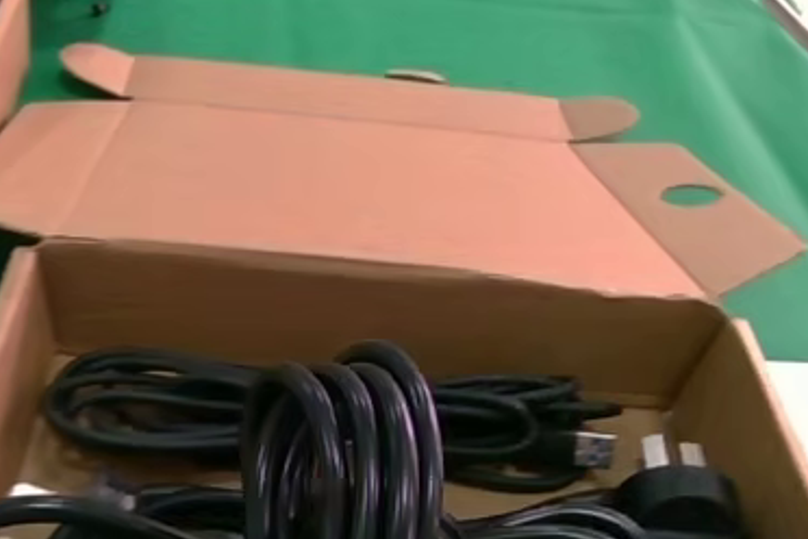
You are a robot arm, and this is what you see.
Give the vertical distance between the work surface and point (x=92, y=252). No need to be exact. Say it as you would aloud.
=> Five centimetres.
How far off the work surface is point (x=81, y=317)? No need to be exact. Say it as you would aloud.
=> Two centimetres.
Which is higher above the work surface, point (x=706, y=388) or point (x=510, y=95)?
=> Point (x=706, y=388).
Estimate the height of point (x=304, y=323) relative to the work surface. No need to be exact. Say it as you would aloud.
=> Three centimetres.
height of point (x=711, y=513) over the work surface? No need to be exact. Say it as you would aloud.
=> Four centimetres.
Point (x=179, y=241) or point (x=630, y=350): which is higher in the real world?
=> Point (x=179, y=241).
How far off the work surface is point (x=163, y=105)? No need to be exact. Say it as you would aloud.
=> Zero centimetres.
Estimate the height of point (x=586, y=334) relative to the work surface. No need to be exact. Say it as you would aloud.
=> Four centimetres.
